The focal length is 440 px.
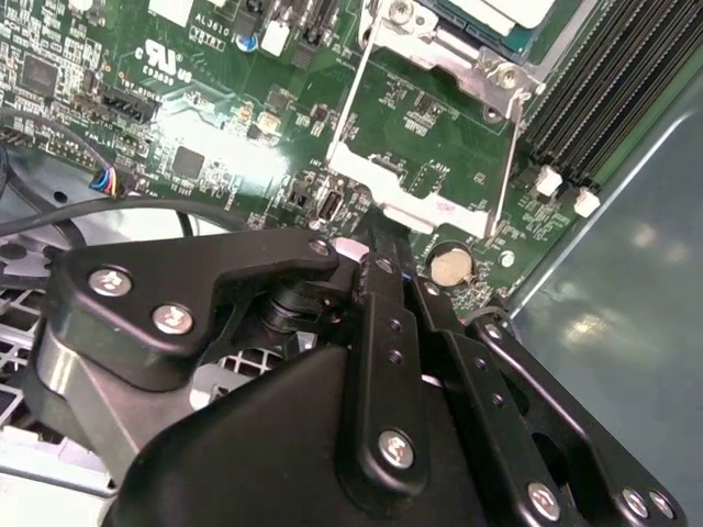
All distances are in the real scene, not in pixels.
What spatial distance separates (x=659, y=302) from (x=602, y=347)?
0.093 ft

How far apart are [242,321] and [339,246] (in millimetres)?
43

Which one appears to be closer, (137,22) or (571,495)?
(571,495)

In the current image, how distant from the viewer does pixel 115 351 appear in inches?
2.57

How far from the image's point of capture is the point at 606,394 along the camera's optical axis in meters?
0.191

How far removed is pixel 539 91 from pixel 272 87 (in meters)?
0.103

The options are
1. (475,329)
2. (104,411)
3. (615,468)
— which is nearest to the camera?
(104,411)

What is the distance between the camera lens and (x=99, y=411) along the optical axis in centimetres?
6.5

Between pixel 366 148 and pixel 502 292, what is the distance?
10.1 centimetres

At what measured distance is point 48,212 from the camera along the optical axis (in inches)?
6.64

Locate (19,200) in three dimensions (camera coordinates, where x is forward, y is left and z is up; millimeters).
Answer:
(178, 137, 25)

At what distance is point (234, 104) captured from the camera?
0.550 feet

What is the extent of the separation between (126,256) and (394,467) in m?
0.057

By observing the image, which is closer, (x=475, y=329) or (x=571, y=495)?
(x=571, y=495)

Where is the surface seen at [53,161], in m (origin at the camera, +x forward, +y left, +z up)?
(0.188, 0.130, 0.043)

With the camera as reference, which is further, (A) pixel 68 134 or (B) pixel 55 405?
(A) pixel 68 134

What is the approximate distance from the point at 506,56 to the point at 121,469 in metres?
0.169

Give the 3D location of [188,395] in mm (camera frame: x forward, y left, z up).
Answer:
(72, 27, -22)

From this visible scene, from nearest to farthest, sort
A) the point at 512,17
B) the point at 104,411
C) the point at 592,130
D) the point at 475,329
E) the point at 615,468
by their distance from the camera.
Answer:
the point at 104,411 < the point at 615,468 < the point at 475,329 < the point at 512,17 < the point at 592,130

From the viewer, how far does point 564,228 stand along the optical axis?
0.201m

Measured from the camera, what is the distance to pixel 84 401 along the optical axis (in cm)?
6.8

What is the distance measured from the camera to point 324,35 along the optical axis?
0.513 feet

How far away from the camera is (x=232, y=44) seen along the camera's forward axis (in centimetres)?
15.7
